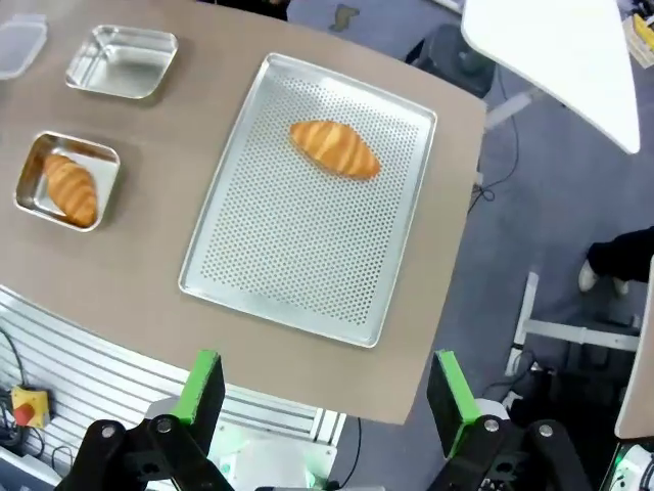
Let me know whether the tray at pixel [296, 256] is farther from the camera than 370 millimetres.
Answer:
yes
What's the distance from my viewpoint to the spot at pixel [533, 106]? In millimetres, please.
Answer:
1690 millimetres
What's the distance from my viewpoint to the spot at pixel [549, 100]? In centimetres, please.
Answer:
171.6 centimetres
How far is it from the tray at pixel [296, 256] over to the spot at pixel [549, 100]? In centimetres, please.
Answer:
195.8 centimetres
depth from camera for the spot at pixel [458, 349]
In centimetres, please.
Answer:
153.6 centimetres
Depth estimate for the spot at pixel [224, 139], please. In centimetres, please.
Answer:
53.8 centimetres
